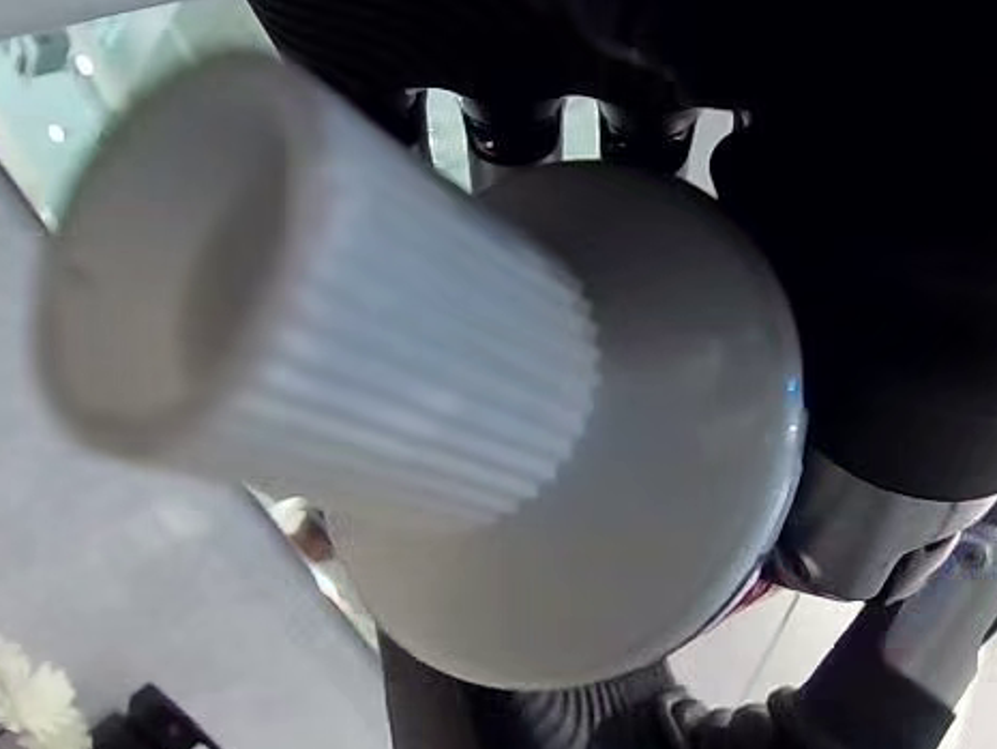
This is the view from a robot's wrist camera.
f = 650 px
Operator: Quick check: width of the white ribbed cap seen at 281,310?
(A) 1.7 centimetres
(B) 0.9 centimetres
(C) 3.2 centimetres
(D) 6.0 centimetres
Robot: C
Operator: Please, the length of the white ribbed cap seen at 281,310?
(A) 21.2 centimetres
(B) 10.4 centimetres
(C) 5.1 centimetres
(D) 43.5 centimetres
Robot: C
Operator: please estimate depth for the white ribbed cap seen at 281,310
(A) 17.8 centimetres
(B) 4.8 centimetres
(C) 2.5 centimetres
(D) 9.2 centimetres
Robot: B
